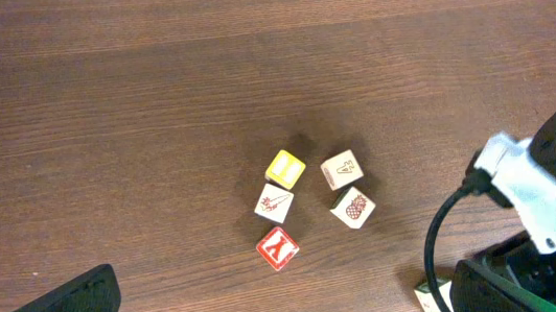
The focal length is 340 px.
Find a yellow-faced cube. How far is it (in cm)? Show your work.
Location: (284, 170)
Edges: (277, 182), (294, 156)
Size in pixels = √((294 − 277)² + (182 − 156)²) = 31 px
Actual size ≈ 3.1 cm
Distance from the camera = focal length × actual size / size in pixels = 340 × 3.1 / 31 = 34.0 cm
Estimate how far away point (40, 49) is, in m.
0.37
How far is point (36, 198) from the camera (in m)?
0.34
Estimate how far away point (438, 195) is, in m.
0.38
